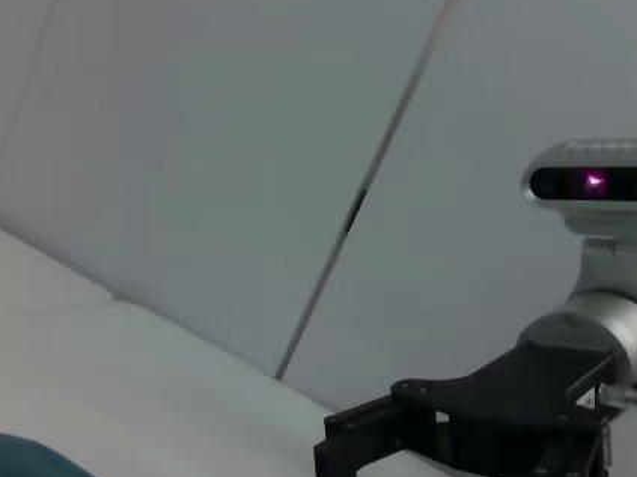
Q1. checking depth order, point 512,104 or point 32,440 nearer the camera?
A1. point 32,440

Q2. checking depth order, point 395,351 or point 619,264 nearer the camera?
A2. point 619,264

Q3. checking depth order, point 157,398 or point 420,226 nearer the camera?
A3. point 157,398

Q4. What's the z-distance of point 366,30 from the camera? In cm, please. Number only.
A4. 86.9

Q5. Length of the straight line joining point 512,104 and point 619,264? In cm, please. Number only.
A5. 37.2

